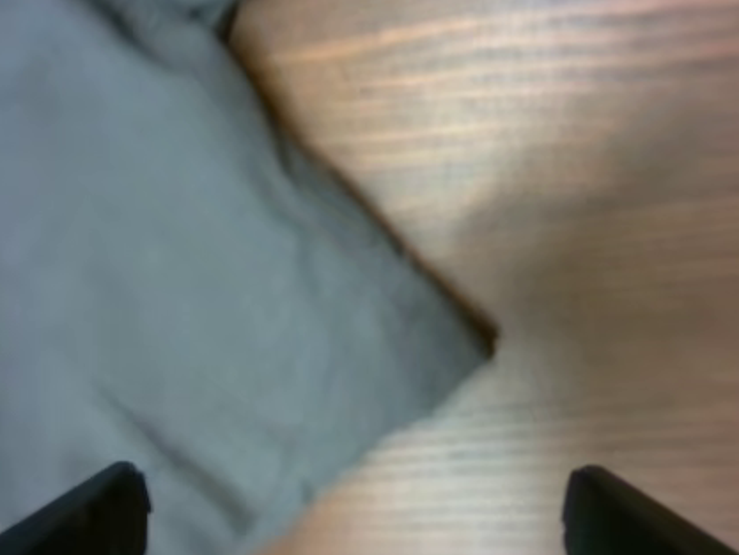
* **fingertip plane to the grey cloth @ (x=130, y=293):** 19 centimetres
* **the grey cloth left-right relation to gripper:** left
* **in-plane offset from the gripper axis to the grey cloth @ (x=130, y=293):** left: 11 centimetres, then down: 5 centimetres
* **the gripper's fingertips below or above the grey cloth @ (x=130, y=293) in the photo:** below
